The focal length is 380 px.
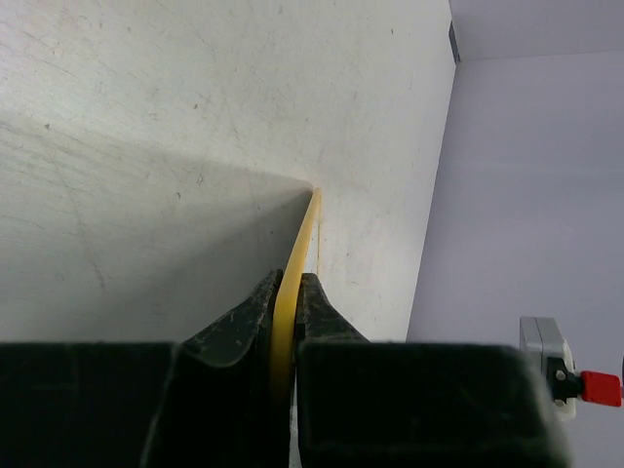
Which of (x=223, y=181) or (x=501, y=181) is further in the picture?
(x=501, y=181)

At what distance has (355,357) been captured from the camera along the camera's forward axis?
32mm

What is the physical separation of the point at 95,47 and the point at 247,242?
162 millimetres

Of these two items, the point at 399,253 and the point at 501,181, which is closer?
the point at 399,253

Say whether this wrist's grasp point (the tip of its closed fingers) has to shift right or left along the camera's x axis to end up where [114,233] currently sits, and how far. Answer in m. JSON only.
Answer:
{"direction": "left", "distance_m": 0.095}

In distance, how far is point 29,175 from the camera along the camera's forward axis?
0.16 metres

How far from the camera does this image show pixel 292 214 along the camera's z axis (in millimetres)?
348

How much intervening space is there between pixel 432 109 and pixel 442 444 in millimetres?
767

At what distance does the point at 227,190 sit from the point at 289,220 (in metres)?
0.09

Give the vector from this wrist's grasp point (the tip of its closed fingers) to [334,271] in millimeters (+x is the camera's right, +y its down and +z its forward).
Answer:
(40, 23, 297)

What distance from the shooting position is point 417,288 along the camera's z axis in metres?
0.85

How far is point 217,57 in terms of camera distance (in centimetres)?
24.4

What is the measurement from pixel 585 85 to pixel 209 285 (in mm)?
864

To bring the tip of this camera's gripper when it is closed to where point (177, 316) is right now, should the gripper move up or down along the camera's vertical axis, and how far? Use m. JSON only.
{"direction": "down", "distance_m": 0.034}

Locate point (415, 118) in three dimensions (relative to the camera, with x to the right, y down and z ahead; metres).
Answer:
(0.183, -0.197, 0.630)

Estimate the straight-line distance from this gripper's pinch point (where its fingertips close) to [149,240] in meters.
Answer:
0.11

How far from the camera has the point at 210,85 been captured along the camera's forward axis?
0.792 ft

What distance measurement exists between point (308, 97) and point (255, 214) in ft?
0.40

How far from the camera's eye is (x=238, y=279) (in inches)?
11.65

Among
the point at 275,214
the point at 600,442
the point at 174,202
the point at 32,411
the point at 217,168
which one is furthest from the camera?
the point at 600,442

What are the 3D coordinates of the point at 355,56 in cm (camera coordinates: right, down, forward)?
(5.4, -19.5, 40.9)

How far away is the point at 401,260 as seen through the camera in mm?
679

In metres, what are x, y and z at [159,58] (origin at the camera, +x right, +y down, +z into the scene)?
(-0.079, -0.098, 0.207)

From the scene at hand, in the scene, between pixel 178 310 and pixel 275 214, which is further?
pixel 275 214

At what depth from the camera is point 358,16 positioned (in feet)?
1.31

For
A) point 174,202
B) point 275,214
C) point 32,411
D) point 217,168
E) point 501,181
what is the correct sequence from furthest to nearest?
1. point 501,181
2. point 275,214
3. point 217,168
4. point 174,202
5. point 32,411

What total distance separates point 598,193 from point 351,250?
56.4 cm
